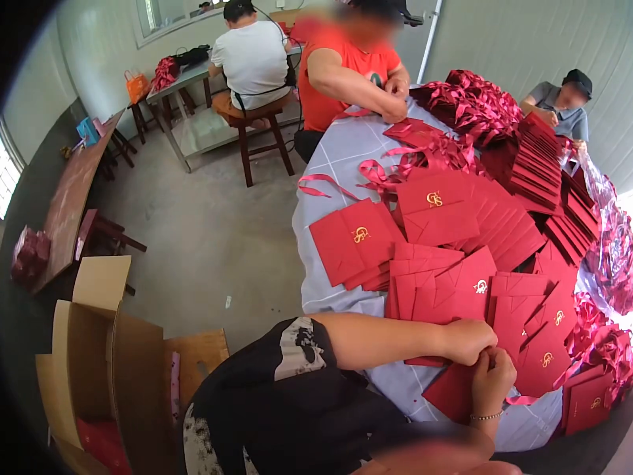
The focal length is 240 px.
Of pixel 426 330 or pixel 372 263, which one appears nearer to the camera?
pixel 426 330

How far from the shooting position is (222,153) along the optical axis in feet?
7.435

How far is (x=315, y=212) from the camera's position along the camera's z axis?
53.0 centimetres

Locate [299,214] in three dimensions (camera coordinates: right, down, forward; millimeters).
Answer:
(-38, -53, 549)

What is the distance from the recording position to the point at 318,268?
460 millimetres

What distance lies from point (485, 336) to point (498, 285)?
13.4 centimetres

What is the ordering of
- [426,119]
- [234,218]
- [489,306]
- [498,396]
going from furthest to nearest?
[234,218] > [426,119] > [489,306] > [498,396]

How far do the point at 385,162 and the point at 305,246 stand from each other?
308 millimetres

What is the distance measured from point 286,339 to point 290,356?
0.054 metres

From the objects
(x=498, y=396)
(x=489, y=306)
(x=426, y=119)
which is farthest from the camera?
(x=426, y=119)

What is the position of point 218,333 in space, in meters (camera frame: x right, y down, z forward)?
(-0.330, 0.310, 0.712)

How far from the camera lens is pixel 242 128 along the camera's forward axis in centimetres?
138.8

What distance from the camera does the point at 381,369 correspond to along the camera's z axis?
36.2 cm

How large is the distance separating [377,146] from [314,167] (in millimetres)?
186

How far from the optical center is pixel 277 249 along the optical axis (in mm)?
1431

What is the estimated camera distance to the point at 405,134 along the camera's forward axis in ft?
2.021

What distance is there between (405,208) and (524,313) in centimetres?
33.4

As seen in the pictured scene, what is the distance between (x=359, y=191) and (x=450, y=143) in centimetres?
31.4

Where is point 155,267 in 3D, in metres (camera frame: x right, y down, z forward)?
(-1.217, 0.213, 1.517)

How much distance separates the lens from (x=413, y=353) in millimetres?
315

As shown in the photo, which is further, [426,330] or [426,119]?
[426,119]

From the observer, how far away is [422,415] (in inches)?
12.25

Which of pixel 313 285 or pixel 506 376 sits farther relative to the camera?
pixel 313 285
